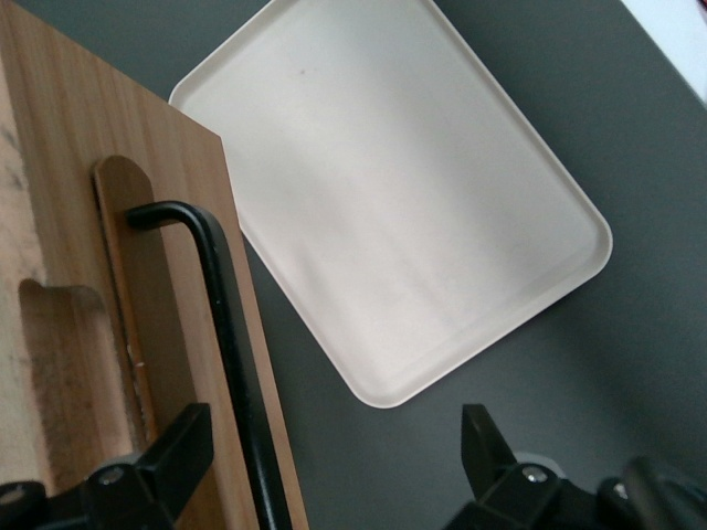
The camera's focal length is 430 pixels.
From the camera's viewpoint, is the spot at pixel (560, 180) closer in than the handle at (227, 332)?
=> nope
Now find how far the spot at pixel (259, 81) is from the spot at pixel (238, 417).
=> 36.9 centimetres
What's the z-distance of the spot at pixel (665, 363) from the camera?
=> 36.6 centimetres
